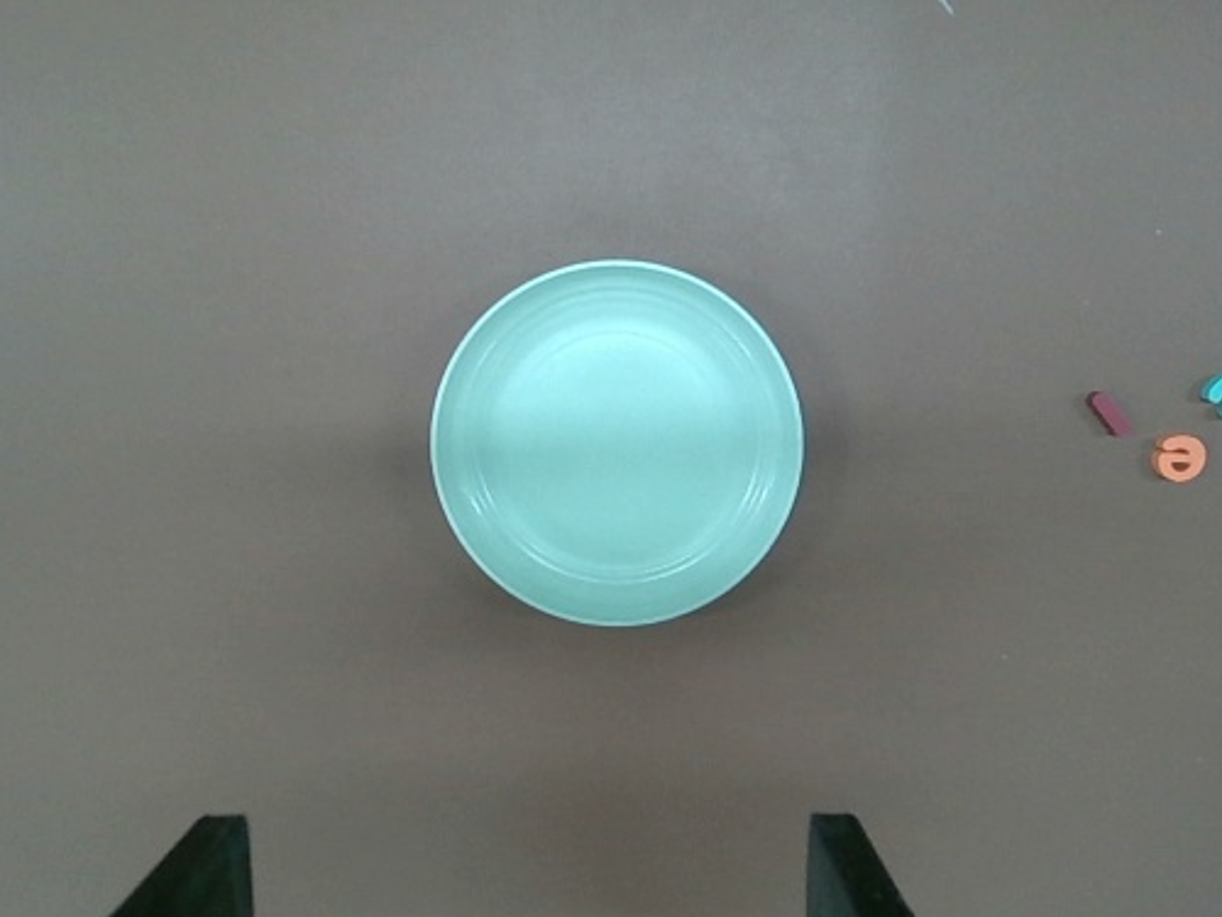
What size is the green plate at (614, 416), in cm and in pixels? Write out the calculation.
Real size ~ 19.6 cm
Opposite edges: (487, 314), (746, 573)
Size in the image = sqrt((746 - 487)**2 + (573 - 314)**2) = 366 px
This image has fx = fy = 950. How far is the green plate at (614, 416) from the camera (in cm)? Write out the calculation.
Depth = focal length * real size / size in the image = 950 * 19.6 / 366 = 50.9 cm
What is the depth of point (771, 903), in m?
0.58
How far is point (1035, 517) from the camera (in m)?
0.53
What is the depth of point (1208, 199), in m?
0.49
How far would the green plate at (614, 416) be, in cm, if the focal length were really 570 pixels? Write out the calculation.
Depth = focal length * real size / size in the image = 570 * 19.6 / 366 = 30.5 cm
